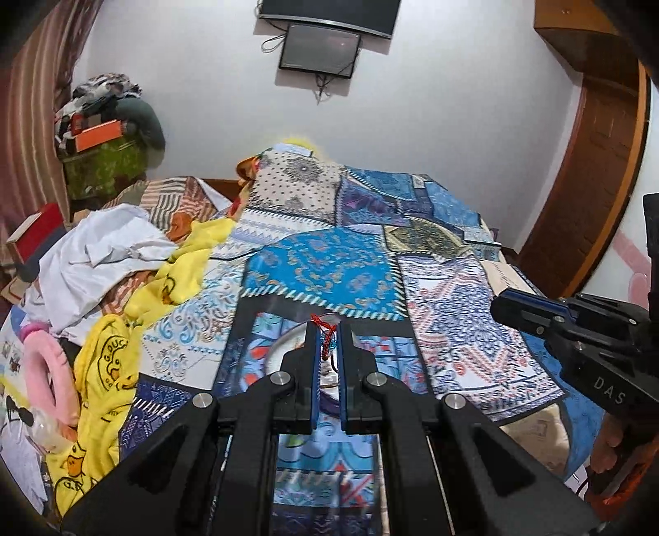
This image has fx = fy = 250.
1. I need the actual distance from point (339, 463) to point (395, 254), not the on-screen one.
35.2 cm
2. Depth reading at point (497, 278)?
42.7 cm
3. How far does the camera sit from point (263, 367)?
22.7 cm
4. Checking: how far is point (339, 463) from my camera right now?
16.0 cm
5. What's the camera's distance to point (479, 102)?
120.3 cm
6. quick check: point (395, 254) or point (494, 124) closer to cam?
point (395, 254)
